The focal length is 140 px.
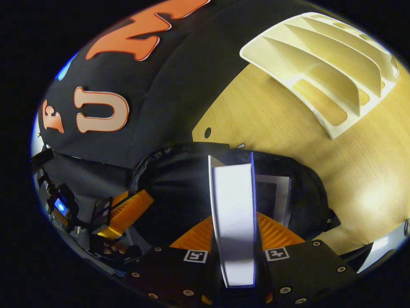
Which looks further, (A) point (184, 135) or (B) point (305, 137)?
(A) point (184, 135)

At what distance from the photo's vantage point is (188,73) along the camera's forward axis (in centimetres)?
43.8

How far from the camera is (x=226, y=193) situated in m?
0.102

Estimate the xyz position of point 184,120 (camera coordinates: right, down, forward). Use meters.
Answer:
(-0.111, -0.196, 0.698)

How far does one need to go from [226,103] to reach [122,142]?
1.945 ft

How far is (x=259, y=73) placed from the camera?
0.395m

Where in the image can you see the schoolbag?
(171, 192)

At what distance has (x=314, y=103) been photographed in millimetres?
219

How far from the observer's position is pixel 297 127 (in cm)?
26.6

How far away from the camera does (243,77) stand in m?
0.471

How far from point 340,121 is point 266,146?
21.2 cm

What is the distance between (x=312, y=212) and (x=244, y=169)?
191 mm

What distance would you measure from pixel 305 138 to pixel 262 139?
0.132 m

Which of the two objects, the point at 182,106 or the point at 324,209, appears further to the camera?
the point at 182,106

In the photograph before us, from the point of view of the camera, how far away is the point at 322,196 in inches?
6.37

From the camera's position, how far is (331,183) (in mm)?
174

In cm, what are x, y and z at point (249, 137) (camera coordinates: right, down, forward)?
(13.6, -6.1, 40.9)

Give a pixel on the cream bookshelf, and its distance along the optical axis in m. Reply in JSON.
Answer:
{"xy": [324, 81], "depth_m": 0.185}

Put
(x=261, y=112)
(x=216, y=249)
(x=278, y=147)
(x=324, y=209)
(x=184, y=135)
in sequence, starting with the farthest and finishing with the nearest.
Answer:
(x=184, y=135) → (x=261, y=112) → (x=278, y=147) → (x=324, y=209) → (x=216, y=249)
